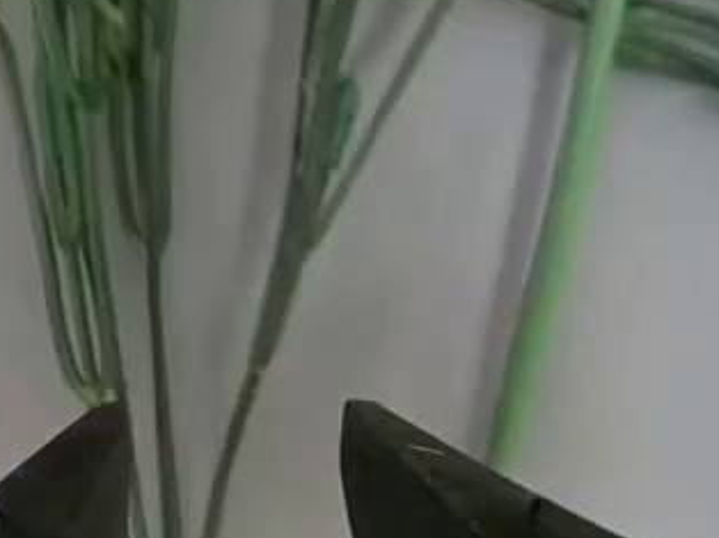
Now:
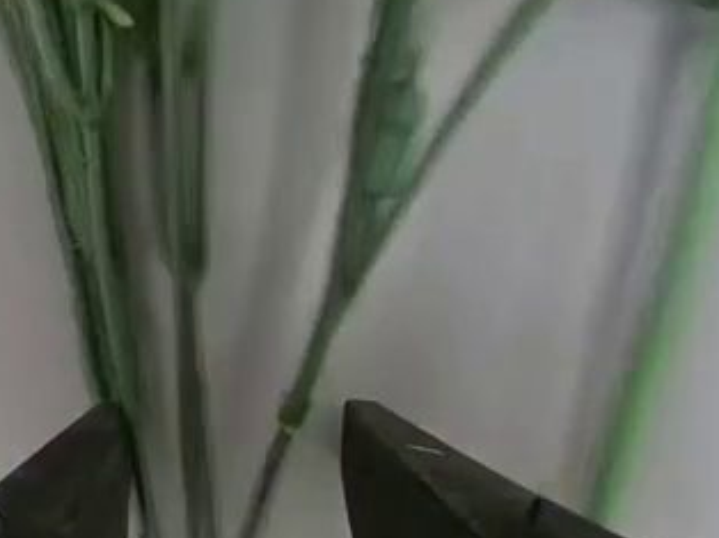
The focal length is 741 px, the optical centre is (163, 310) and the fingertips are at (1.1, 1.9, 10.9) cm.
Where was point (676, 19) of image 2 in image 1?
[553, 29]
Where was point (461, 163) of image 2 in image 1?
[385, 152]
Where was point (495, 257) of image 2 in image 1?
[412, 237]
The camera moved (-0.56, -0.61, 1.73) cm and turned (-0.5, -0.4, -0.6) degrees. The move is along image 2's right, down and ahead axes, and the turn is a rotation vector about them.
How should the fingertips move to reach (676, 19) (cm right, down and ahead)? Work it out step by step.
In image 1: (553, 29)
Lens distortion: small
Corrected for the turn = (553, 29) rotated by (0.5, 0.4, 0.6) degrees = (564, 25)
Parallax in x = 564 - 676 = -112 px
Pixels from centre = 564 - 163 = 401 px
Depth = (focal length × move right - pixels from centre × move ahead) / parallax = (741 × (-0.56) - 401 × 1.73) / (-112) = (-414.96 - 693.73) / (-112) = -1108.69 / (-112) = 9.9 cm
Right of the camera ≈ 7.0 cm
Down from the camera ≈ -4.0 cm
From the fingertips = (right, down, depth) - fingertips = (7.0, -4.0, 9.9) - (1.1, 1.9, 10.9) = (5.9, -5.9, -1.0) cm
Between the fingers? no
